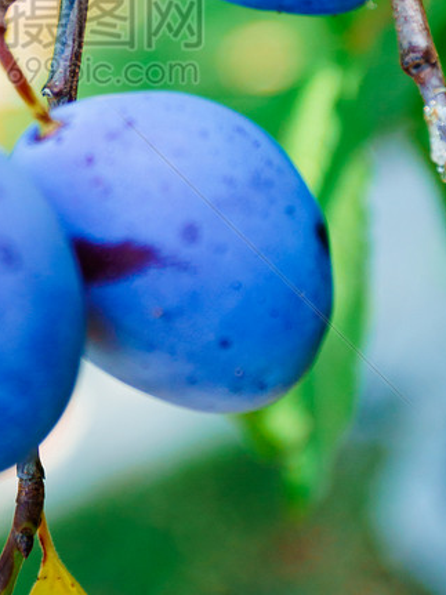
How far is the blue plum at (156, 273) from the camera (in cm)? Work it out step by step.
Endpoints: (183, 92), (183, 407)
Real size ≈ 3.2 cm
Size in the image = 407 - 92 = 315 px
Focal length ≈ 2410 px
Depth = focal length * real size / size in the image = 2410 * 3.2 / 315 = 24.5 cm
